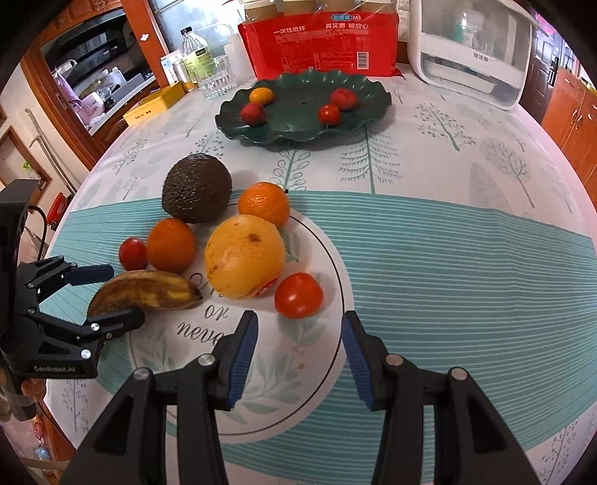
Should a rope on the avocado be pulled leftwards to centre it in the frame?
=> No.
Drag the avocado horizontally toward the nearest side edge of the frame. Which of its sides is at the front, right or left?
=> Left.
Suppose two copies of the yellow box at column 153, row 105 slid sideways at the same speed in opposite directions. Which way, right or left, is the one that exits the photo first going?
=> Left.
